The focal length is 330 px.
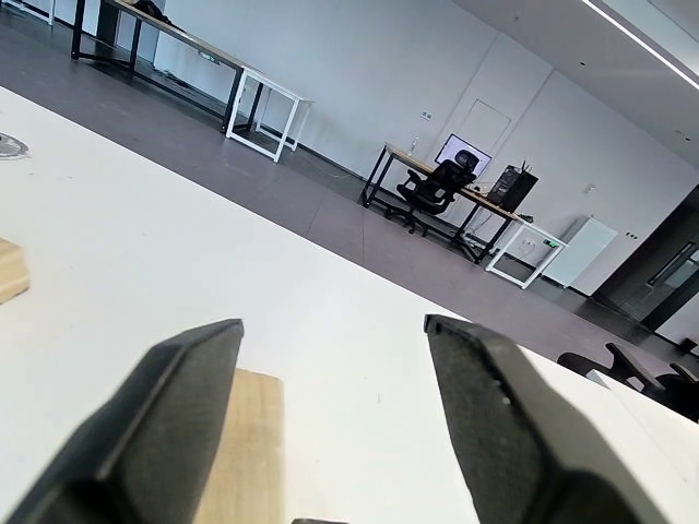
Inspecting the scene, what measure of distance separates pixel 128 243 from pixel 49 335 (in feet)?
0.368

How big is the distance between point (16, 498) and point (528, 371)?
0.636 feet

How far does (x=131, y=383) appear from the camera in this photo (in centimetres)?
6.3

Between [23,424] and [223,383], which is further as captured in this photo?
[23,424]

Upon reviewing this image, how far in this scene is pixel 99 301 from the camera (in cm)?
21.9

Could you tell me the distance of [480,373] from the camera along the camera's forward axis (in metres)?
0.069

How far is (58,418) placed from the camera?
15.7cm

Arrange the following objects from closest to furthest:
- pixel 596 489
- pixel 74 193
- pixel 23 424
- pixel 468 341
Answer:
pixel 596 489 → pixel 468 341 → pixel 23 424 → pixel 74 193

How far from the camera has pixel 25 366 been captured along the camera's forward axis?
16.7 cm

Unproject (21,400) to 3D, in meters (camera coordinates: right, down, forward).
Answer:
(-0.154, 0.054, 0.154)

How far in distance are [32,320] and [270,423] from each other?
0.150 meters

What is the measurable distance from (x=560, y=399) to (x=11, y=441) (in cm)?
20.6

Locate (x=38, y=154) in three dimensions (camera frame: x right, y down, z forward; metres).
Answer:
(-0.299, -0.128, 0.319)

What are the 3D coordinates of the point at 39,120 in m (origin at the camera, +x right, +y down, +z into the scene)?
(-0.345, -0.187, 0.368)

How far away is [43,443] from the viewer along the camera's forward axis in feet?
0.479

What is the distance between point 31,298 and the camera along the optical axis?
0.198 meters

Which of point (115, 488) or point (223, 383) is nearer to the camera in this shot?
point (115, 488)

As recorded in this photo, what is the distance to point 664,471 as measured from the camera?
1.275 ft

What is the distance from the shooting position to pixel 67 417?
0.522 ft

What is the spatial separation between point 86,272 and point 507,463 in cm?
27.6

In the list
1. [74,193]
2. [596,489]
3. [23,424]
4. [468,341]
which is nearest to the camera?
[596,489]

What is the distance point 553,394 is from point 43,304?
0.260 meters

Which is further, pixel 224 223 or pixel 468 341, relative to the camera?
pixel 224 223
